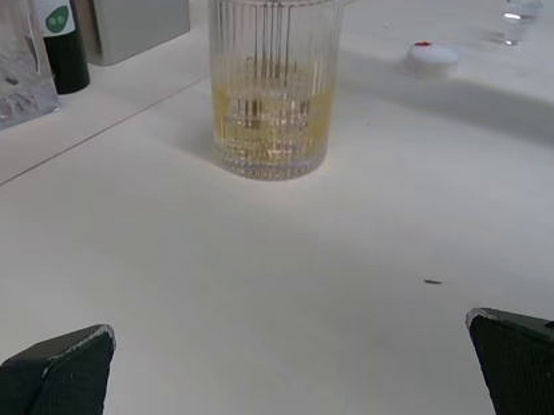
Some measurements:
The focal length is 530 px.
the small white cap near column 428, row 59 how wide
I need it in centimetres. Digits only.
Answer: 3.7
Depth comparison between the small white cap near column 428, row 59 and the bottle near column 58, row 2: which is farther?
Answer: small white cap
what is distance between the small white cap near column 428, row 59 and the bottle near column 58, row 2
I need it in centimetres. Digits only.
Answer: 27.0
